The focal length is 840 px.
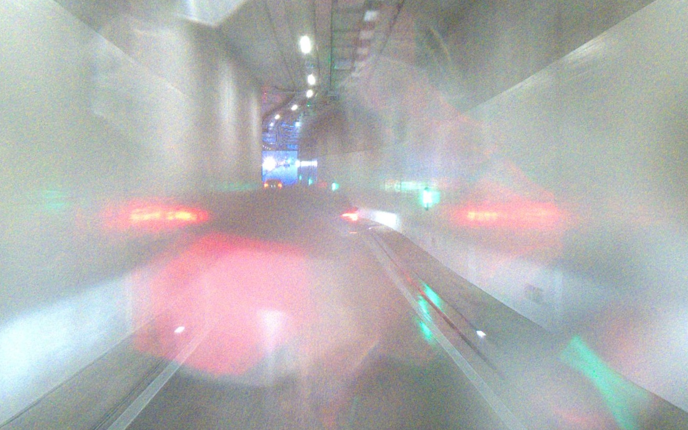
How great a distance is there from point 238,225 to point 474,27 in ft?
26.2

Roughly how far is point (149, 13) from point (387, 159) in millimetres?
23908

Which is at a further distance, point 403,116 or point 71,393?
point 403,116

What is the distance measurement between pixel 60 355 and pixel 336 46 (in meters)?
14.4

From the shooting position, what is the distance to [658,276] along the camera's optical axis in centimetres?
688

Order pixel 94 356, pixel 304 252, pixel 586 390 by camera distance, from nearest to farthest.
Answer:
pixel 586 390 < pixel 94 356 < pixel 304 252

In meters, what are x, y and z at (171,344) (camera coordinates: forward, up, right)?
(9.11, -1.34, -1.86)

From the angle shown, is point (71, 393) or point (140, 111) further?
point (140, 111)

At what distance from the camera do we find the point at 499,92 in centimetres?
1313

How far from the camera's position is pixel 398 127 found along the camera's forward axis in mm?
30466

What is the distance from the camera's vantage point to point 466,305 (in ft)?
40.8

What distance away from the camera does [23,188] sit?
5.93m

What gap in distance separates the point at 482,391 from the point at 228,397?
2139mm

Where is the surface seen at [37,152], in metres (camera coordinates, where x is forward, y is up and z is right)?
(6.27, 0.44, -2.29)

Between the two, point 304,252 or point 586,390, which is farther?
point 304,252

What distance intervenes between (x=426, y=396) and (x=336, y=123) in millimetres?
39863

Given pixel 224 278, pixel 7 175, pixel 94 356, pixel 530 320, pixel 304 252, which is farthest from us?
pixel 304 252

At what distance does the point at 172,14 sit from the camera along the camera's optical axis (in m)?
12.2

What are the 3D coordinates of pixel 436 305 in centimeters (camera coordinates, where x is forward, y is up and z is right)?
(1279, -130, 141)

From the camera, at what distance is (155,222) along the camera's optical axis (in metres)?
10.5

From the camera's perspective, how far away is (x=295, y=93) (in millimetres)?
31358

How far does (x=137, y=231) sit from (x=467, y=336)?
399 cm

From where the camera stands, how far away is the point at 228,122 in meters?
18.9
